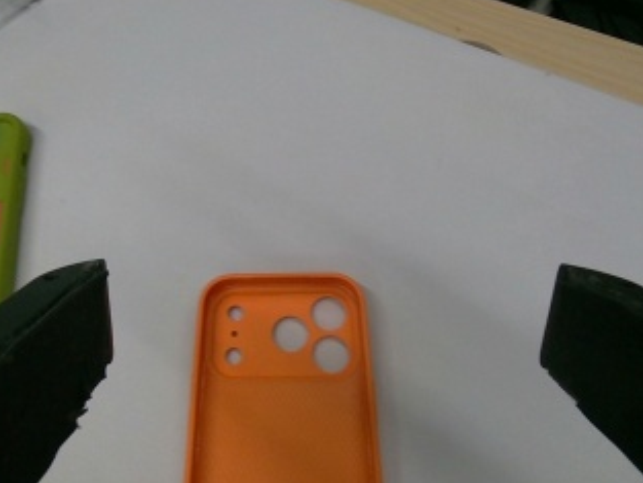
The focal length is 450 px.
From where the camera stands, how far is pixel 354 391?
19.1 cm

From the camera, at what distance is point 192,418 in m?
0.177

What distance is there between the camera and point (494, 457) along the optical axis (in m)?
0.182

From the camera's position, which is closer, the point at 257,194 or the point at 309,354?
the point at 309,354

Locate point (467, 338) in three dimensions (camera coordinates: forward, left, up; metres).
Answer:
(0.205, -0.064, -0.043)

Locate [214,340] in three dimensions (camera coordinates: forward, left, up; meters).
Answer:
(0.199, 0.049, -0.045)

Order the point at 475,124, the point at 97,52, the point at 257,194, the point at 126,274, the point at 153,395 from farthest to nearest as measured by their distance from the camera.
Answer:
the point at 97,52, the point at 475,124, the point at 257,194, the point at 126,274, the point at 153,395

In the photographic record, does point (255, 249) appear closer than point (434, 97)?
Yes

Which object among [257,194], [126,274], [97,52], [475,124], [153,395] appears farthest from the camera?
[97,52]

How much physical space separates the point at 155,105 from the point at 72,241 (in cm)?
10.1

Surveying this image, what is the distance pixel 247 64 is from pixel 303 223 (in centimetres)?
12.8

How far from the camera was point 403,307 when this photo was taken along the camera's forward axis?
0.211m

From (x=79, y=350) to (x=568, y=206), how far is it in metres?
0.242

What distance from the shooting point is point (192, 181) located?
0.242 metres

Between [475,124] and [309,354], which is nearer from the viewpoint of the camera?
[309,354]

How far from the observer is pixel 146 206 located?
233 mm

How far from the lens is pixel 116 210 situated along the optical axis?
230 mm

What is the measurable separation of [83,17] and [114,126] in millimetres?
119

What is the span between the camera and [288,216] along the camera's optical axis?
0.764ft

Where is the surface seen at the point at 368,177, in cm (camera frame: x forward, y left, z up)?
(24.7, -2.5, 3.5)

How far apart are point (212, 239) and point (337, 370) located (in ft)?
0.295

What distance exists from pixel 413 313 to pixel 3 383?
0.177 metres

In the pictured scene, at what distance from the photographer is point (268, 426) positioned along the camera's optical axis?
18.2cm
